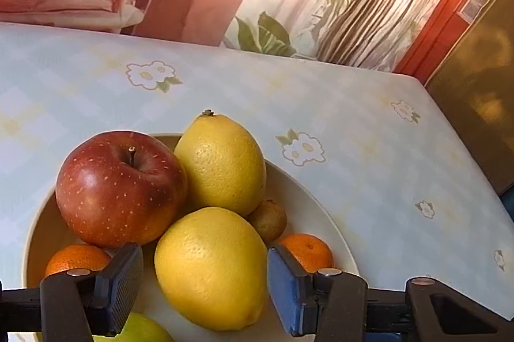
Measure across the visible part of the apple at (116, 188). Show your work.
Physical size ≈ 6.3 cm
Endpoints: (55, 197), (187, 179)
Apparent size = √((187 - 55)² + (197 - 179)²) = 133 px
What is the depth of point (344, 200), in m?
0.32
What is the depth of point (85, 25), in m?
0.42
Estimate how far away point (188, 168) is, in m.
0.23
